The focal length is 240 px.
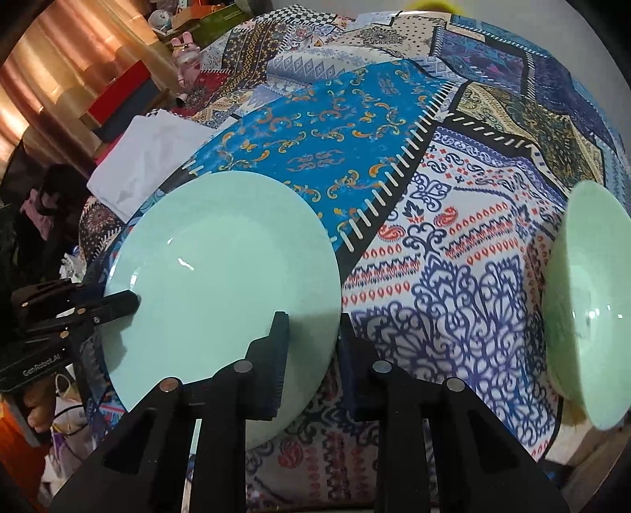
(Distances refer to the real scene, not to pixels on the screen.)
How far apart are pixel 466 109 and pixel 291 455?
297 mm

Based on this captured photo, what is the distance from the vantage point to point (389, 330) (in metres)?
0.118

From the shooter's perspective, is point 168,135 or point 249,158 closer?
point 249,158

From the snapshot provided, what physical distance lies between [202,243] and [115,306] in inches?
3.26

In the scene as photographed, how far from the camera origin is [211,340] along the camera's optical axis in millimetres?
129

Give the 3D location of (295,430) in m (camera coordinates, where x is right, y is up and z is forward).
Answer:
(-0.007, -0.087, 0.104)

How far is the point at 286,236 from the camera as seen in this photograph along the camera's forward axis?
0.443 ft

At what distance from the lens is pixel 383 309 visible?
124 millimetres

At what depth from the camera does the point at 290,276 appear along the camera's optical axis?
0.418ft

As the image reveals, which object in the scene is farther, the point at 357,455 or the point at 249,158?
the point at 249,158

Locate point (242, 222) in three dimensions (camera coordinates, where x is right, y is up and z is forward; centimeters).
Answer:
(-4.1, 2.5, 14.8)

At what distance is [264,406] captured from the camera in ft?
0.208

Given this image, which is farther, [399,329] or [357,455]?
[399,329]

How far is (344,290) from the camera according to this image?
134 mm

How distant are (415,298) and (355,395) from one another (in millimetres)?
71

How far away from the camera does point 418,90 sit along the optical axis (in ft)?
0.597

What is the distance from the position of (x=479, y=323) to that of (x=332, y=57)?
1.270 ft

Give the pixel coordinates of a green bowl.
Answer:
(583, 300)
